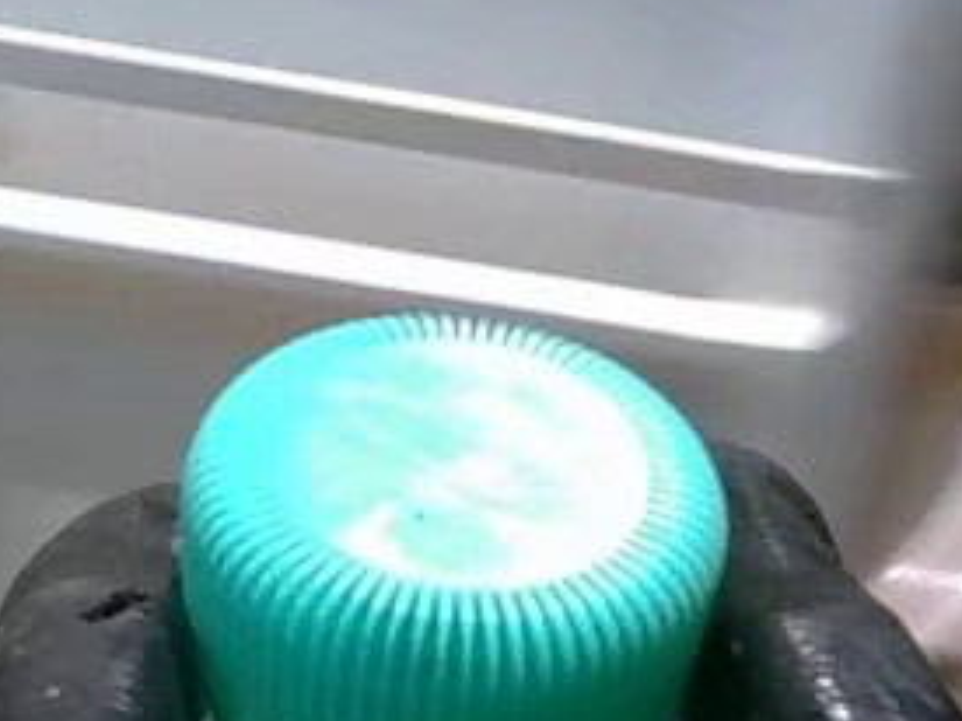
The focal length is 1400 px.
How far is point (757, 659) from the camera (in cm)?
7.1
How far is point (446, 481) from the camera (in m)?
0.076
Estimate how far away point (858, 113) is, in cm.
38.1
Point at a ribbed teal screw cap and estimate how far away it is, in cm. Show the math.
Position in the image: (456, 530)
Opposite edges: (183, 588), (715, 588)
Span in the image = 715 - 183 = 532 px
Physical span ≈ 2.8 cm
Distance = focal length · physical span / span in the image = 1400 · 2.8 / 532 = 7.4 cm
